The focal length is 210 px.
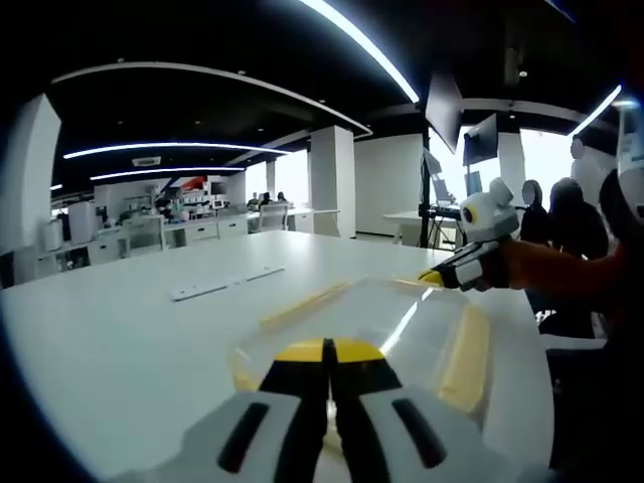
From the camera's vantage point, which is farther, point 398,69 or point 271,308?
point 398,69

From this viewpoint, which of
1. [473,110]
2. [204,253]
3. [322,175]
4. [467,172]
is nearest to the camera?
[204,253]

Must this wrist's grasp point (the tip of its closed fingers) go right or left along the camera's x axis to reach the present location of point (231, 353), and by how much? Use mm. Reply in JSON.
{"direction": "left", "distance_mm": 115}

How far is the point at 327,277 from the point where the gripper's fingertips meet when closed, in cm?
37.5

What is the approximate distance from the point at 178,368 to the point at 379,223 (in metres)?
6.01

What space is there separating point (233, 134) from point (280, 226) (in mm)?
3466

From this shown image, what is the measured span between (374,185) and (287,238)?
5.30 metres

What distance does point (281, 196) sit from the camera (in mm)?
5972

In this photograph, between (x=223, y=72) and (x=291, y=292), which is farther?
(x=223, y=72)

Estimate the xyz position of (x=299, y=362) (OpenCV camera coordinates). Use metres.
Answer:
(-0.011, 0.051, 0.077)

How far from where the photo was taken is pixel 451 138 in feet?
2.84

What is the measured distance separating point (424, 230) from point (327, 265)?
0.62 meters

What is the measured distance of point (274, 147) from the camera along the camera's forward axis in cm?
620.1

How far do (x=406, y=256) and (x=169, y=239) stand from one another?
111.26 inches

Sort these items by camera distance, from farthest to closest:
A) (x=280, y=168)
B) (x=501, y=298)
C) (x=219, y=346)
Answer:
(x=280, y=168)
(x=501, y=298)
(x=219, y=346)

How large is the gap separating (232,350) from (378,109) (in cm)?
483.2

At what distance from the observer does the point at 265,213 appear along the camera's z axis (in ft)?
8.92

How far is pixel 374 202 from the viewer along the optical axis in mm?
5883

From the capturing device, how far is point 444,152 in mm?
4135

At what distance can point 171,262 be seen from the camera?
598 mm

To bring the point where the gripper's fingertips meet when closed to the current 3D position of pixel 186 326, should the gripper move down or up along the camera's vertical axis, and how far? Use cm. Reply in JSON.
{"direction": "down", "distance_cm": 8.5}

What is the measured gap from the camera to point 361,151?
5867 millimetres

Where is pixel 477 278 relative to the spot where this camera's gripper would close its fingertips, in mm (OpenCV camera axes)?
(194, -3, 90)

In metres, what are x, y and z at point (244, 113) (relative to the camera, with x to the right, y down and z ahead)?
(-1.690, -2.640, 3.570)

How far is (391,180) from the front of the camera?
5484mm

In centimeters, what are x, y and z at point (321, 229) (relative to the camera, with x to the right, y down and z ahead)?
(-9.9, -25.6, 500.7)

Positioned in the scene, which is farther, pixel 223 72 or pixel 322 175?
pixel 322 175
